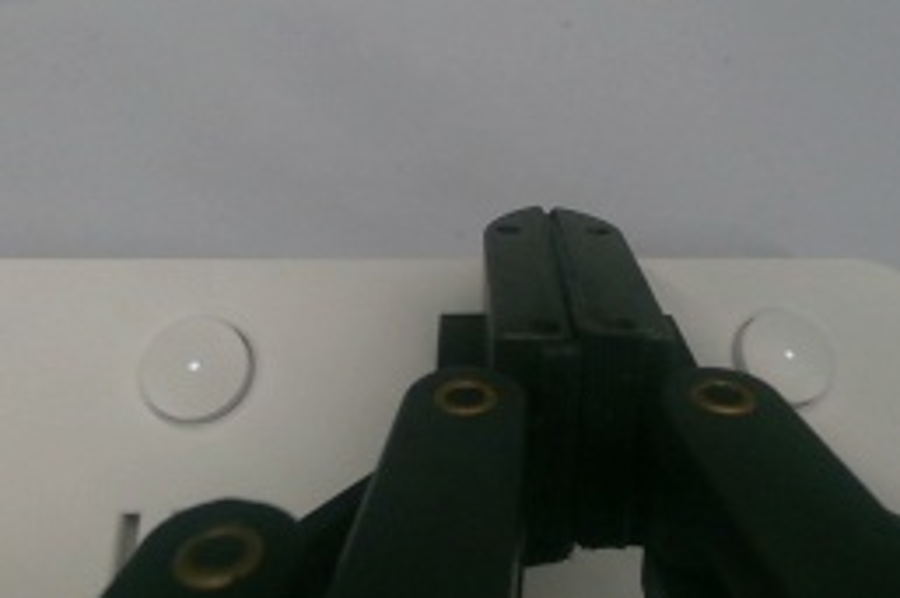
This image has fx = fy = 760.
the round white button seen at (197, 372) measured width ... 1.4 centimetres.
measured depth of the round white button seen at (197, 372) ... 10.3 centimetres.
